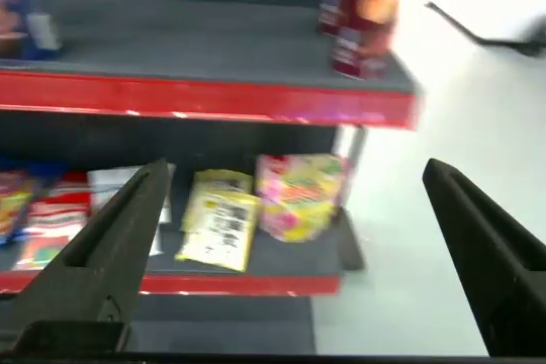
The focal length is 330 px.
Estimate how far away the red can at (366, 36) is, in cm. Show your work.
True size ≈ 5.7 cm
Opposite edges: (338, 32), (390, 41)
Apparent size = √((390 − 338)² + (41 − 32)²) = 53 px
Distance from the camera = focal length × true size / apparent size = 330 × 5.7 / 53 = 35.5 cm
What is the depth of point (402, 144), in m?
1.861
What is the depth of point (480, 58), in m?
2.702
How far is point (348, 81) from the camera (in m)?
0.375
